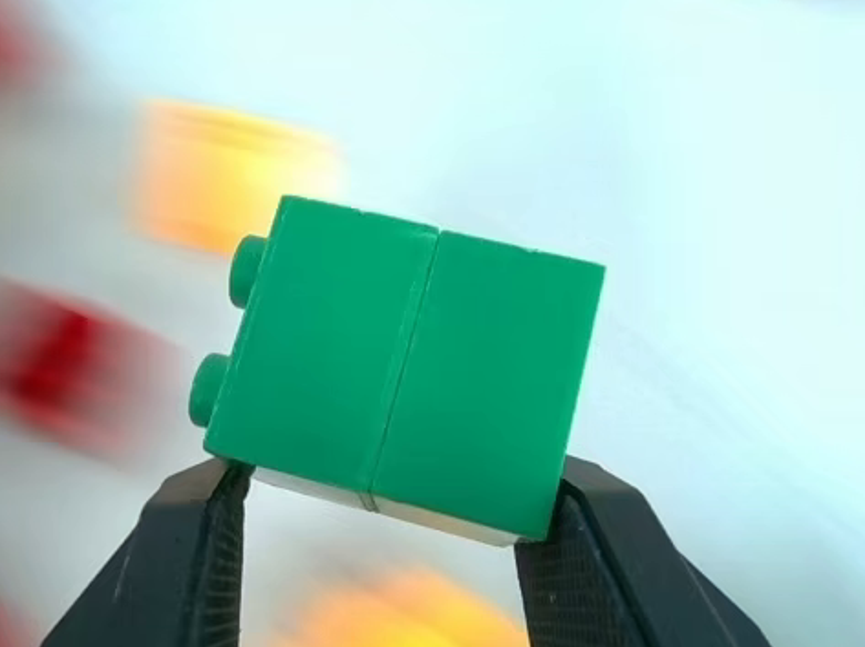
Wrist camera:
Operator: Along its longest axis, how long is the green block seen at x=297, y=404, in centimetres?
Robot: 3 centimetres, roughly.
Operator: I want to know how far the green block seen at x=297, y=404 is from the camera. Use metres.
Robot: About 0.09 metres from the camera.
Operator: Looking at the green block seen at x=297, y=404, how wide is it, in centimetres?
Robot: 2 centimetres wide.
